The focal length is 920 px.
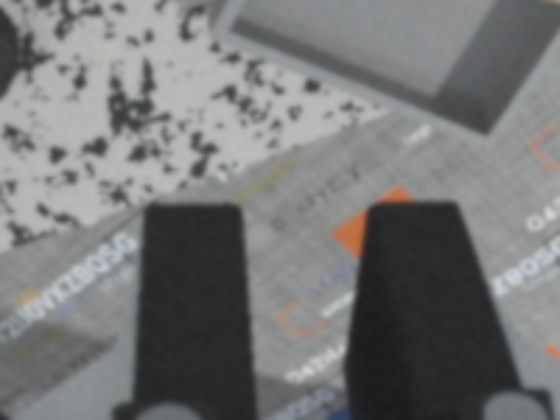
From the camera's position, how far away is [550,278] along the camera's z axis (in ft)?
1.65

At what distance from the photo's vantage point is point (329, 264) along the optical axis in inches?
18.96

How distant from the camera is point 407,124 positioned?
432 millimetres

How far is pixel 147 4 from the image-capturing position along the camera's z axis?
38.1 cm
